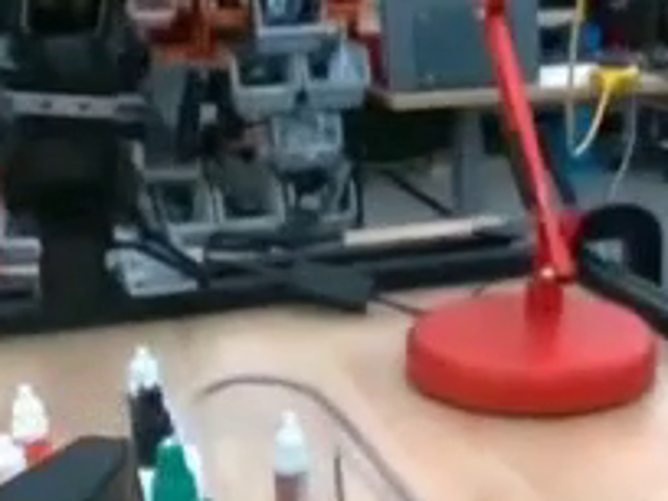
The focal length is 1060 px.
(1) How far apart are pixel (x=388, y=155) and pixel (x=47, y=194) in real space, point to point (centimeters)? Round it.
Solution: 231 centimeters.
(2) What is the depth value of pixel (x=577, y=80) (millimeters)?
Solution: 2426 millimeters.
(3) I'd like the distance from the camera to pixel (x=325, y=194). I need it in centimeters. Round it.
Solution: 234 centimeters.
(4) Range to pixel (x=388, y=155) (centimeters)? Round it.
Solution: 298 centimeters.
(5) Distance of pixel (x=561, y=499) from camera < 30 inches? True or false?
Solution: True.
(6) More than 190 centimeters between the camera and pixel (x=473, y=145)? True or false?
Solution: True.
